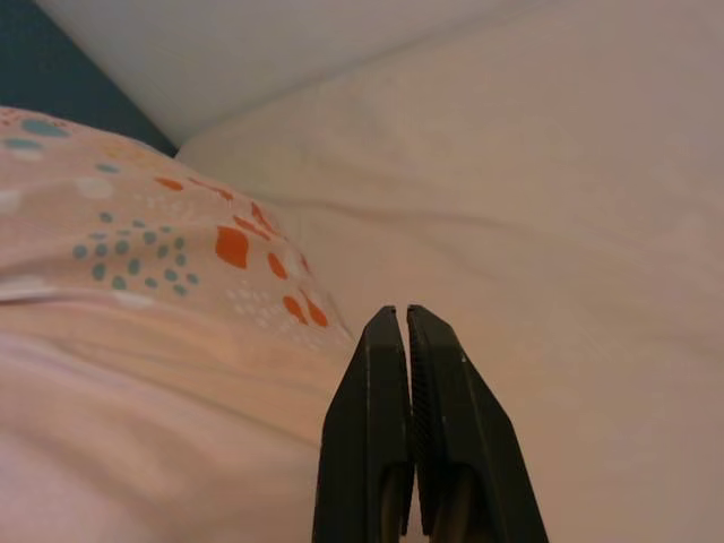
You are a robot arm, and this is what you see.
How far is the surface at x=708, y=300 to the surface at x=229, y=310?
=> 0.330 m
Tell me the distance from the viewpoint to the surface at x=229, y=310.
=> 0.208 m
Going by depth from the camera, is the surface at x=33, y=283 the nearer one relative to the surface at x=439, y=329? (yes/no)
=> no
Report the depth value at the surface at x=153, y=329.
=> 0.183 m
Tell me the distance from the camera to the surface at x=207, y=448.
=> 0.157 m
